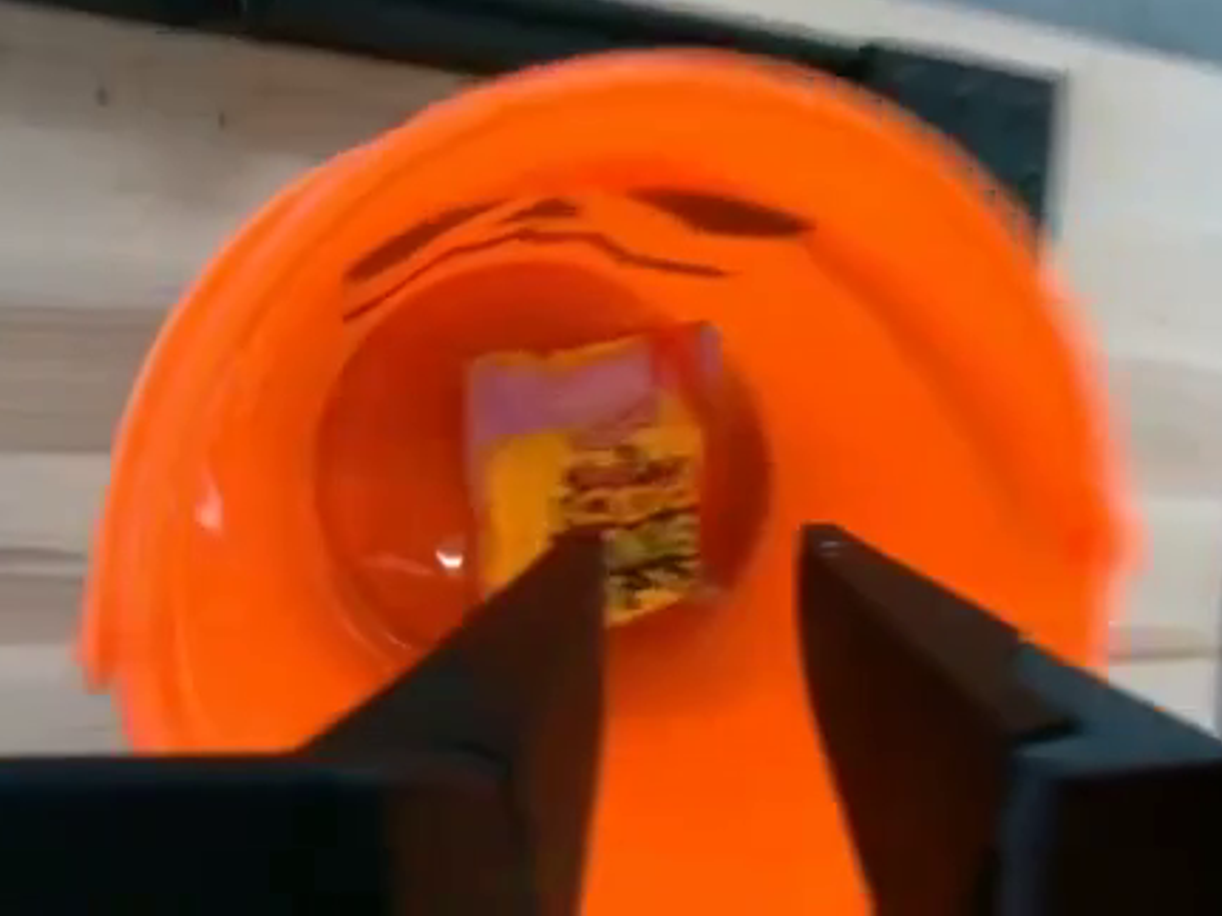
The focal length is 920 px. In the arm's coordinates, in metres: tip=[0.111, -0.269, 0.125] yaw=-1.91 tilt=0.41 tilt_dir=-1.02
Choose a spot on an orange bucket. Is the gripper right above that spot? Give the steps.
Orange bucket: pixel (826, 191)
Where the gripper would land: (533, 454)
Offset right in the picture: about 0.031 m
Offset up in the picture: about 0.052 m
Picture right, in the arm's axes = (cos(yaw), sin(yaw)) = (cos(-1.91), sin(-1.91)) = (-0.333, -0.943)
Picture up, in the arm's axes = (-sin(yaw), cos(yaw)) = (0.943, -0.333)
Move = offset right * picture right + offset up * picture up = 0.031 * (-0.333, -0.943) + 0.052 * (0.943, -0.333) = (0.039, -0.047) m
New position = tip + move = (0.111, -0.269) + (0.039, -0.047) = (0.150, -0.316) m
Distance to move = sqrt(0.039^2 + (-0.047)^2) = 0.061 m
Lined up (within 0.02 m)? 0.061 >= 0.02, so no
